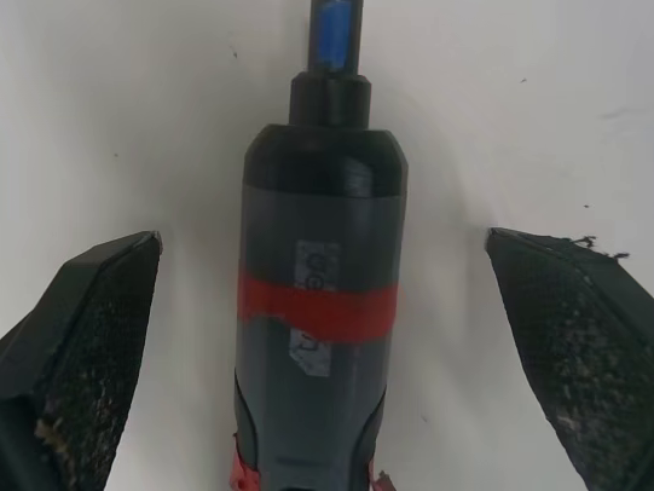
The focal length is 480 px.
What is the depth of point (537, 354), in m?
0.084
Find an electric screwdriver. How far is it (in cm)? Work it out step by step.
Pixel: (319, 308)
Endpoints: (241, 239), (400, 246)
Size in pixels = sqrt((400 - 241)^2 + (246 - 239)^2) = 159 px
Physical size: about 3.0 cm
Depth = focal length * physical size / size in pixels = 480 * 3.0 / 159 = 9.1 cm
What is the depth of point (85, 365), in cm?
6.7
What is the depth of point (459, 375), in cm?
11.7
